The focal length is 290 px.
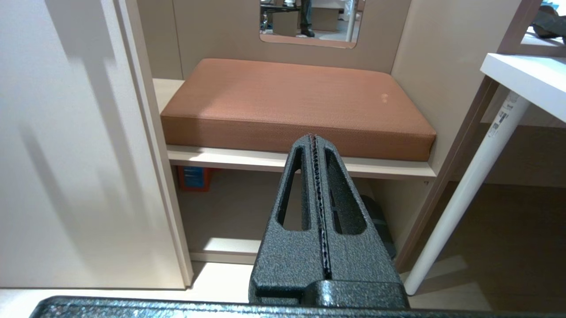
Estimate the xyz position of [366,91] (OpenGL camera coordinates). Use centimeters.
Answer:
(25.6, 21.4, -89.6)

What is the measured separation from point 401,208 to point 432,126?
0.29m

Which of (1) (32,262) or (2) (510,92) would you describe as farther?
(1) (32,262)

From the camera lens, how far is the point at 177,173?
41.90 inches

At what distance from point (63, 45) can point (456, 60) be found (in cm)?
78.1

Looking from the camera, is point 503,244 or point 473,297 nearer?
point 473,297

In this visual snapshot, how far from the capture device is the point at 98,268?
789mm

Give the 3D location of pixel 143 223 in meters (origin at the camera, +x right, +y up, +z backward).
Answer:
(-0.343, -0.155, -0.690)

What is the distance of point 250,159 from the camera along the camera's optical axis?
2.364 feet

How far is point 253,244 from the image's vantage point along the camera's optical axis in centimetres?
94.1

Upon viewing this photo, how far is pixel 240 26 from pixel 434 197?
82.0cm

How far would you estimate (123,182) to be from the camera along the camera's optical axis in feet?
2.01

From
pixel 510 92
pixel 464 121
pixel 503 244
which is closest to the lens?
pixel 510 92

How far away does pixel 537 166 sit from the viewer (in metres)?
1.37

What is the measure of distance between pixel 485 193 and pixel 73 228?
158.5cm

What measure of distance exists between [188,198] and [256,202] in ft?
0.83

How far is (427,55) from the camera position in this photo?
0.80 metres

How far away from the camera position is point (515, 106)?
0.52 meters

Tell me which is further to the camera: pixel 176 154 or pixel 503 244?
pixel 503 244

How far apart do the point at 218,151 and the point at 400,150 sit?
1.535 ft

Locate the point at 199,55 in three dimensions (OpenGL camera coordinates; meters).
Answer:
(-0.314, 0.381, -1.047)

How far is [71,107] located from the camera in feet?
1.67

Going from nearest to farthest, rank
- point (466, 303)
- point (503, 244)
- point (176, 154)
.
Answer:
point (176, 154) < point (466, 303) < point (503, 244)
